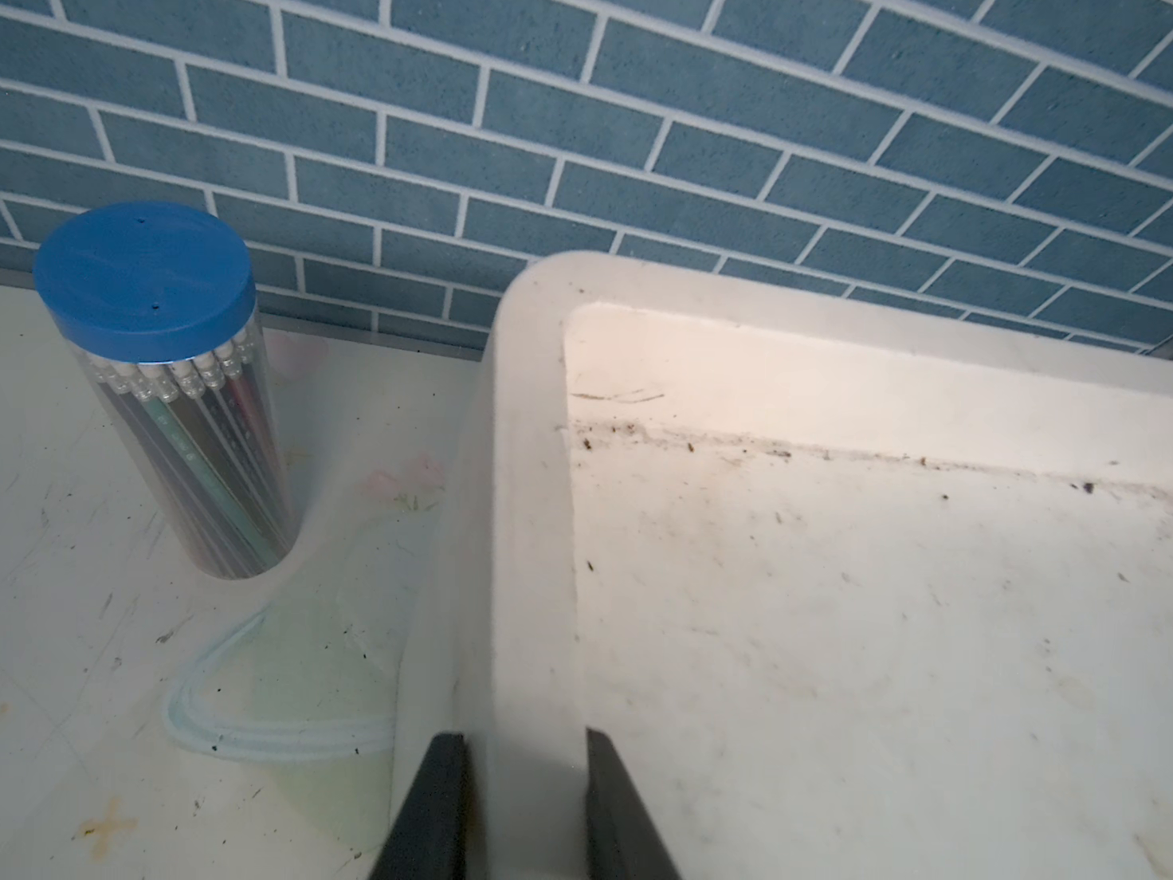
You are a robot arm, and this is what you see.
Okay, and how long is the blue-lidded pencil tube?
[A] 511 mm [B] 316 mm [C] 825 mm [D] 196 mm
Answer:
D
